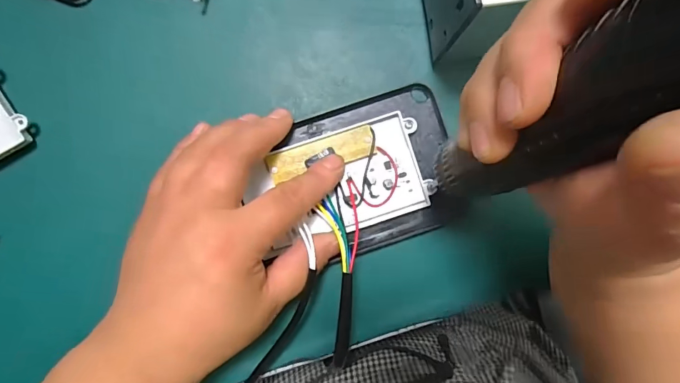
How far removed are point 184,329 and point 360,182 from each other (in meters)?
0.124

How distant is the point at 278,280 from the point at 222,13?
6.66 inches

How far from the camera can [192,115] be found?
0.940ft

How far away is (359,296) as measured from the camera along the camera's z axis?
256mm

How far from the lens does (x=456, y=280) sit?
25.4 cm

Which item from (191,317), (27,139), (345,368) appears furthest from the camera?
(345,368)

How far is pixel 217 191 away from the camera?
208 millimetres

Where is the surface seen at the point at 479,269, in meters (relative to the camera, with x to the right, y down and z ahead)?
(0.085, 0.047, 0.252)

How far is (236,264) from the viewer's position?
19.9 cm

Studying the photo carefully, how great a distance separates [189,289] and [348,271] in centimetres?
8.2

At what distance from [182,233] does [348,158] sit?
104 millimetres

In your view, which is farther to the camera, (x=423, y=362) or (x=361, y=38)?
(x=423, y=362)

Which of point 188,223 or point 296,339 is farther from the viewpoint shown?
point 296,339

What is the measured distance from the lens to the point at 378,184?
25.2 centimetres

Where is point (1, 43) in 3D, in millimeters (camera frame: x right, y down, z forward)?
(-209, -91, 256)

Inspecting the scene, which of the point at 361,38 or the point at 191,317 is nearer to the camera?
the point at 191,317

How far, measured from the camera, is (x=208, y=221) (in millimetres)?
201

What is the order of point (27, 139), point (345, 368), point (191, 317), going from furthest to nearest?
point (345, 368)
point (27, 139)
point (191, 317)

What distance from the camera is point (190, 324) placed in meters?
0.195

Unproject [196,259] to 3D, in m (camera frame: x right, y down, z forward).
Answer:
(-0.068, 0.032, 0.195)

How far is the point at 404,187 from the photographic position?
0.252 metres

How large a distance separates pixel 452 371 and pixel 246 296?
163 millimetres
